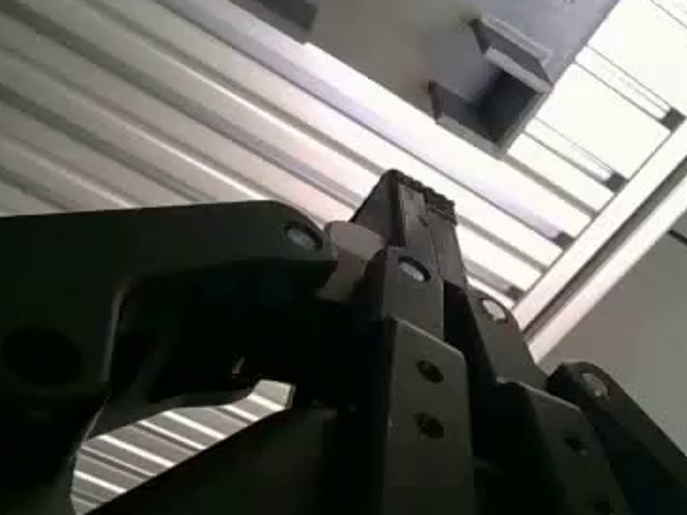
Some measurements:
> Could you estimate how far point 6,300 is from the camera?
Close to 0.074m.
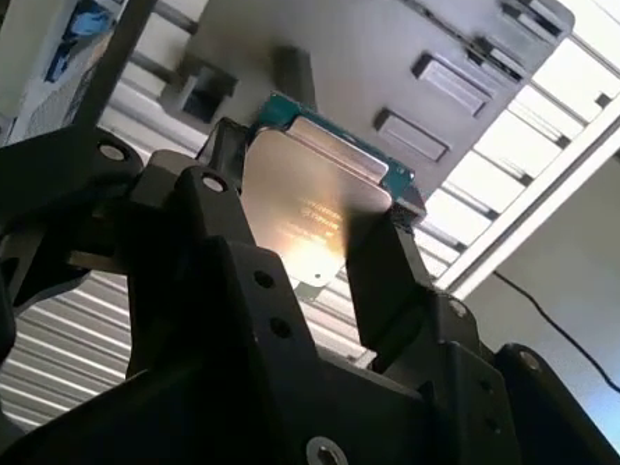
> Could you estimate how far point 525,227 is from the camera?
Close to 0.472m.
